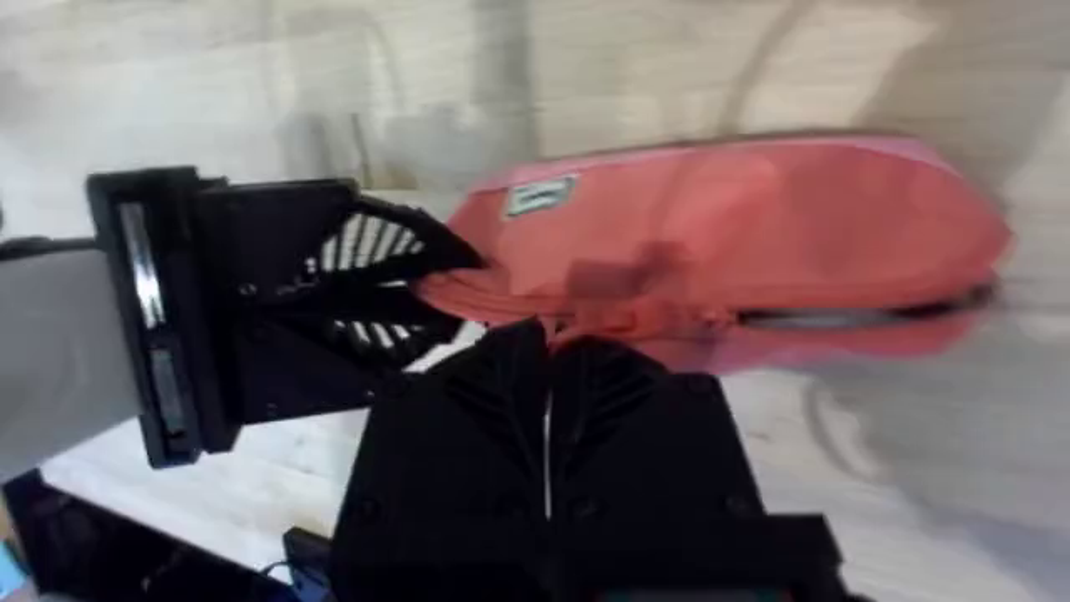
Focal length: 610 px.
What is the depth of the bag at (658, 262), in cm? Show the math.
Actual span ≈ 21.4 cm
Edge pixels: (419, 282), (1009, 233)
Apparent span = √((1009 − 419)² + (282 − 233)²) = 592 px
Depth = focal length × actual span ÷ apparent span = 610 × 21.4 ÷ 592 = 22.1 cm
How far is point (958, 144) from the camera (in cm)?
23.5
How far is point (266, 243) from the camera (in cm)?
21.6
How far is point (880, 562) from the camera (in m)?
0.30
